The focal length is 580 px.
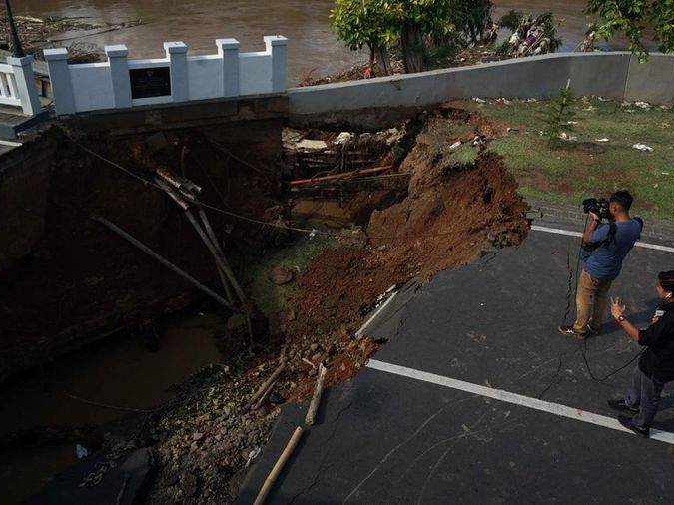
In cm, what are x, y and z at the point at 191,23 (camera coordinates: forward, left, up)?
(2807, 711, 1117)

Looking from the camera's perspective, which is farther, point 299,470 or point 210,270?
point 210,270

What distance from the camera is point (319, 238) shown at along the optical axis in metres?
11.5

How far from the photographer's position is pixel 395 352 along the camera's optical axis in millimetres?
6627

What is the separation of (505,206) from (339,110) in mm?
4682

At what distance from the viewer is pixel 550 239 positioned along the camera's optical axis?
28.1ft

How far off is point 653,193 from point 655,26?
557 cm

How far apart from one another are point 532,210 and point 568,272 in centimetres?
165

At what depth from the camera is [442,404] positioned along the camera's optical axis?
5933mm

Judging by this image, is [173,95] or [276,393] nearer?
[276,393]

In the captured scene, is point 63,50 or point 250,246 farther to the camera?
point 250,246

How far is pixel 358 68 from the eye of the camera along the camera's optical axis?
20012 millimetres

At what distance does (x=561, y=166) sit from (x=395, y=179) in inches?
135

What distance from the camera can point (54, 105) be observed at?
382 inches

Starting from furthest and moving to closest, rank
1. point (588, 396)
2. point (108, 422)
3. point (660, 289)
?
point (108, 422), point (588, 396), point (660, 289)

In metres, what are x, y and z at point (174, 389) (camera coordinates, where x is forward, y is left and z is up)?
(9.21, 2.61, -2.20)

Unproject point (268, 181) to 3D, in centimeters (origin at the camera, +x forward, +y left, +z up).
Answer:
(1210, 145, 150)

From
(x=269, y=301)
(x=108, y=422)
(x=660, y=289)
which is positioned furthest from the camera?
(x=269, y=301)

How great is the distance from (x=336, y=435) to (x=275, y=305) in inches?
188

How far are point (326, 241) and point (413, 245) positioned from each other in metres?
2.09

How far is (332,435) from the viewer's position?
223 inches

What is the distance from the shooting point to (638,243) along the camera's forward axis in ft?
27.8

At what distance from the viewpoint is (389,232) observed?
1093 cm
